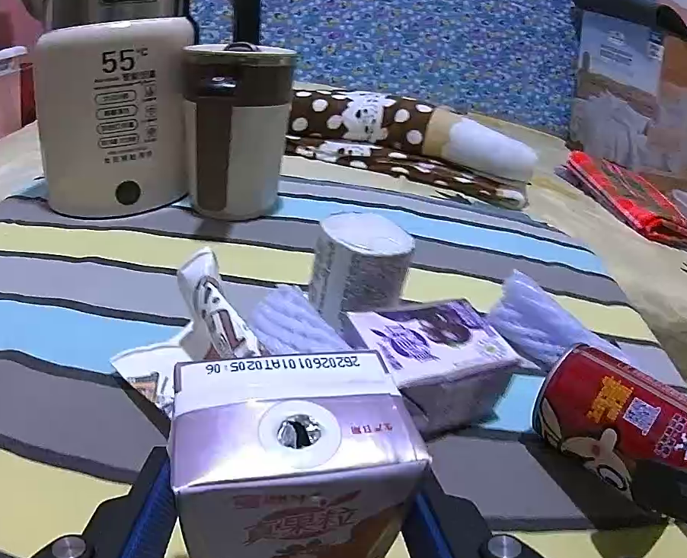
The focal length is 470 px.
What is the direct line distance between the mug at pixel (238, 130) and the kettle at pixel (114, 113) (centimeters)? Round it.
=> Approximately 10 cm.
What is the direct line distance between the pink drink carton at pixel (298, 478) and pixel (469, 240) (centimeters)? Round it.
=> Approximately 35 cm.
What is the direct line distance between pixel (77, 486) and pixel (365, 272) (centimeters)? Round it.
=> Approximately 16 cm.
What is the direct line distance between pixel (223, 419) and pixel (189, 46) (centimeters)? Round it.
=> Approximately 33 cm.
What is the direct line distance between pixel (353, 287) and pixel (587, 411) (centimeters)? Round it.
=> Approximately 12 cm.
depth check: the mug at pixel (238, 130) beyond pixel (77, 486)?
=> Yes.
